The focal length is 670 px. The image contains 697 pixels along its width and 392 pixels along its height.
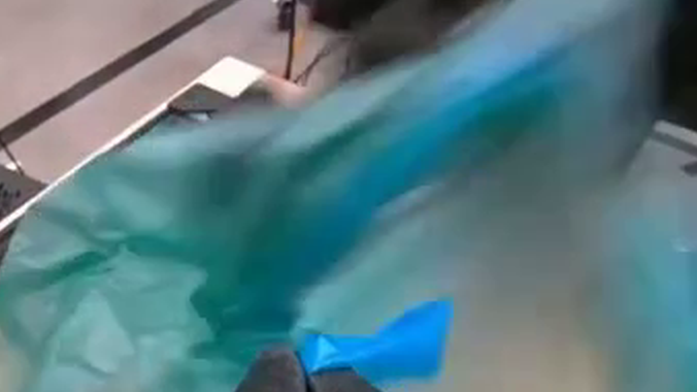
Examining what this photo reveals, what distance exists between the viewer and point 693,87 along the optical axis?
34.58 inches

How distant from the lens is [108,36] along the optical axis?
7.931 feet

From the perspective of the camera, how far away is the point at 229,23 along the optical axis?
8.733ft

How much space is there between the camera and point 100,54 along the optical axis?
7.572 ft

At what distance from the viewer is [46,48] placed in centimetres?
227.7

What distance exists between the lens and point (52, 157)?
183.9 cm

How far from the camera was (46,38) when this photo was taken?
2.33 meters
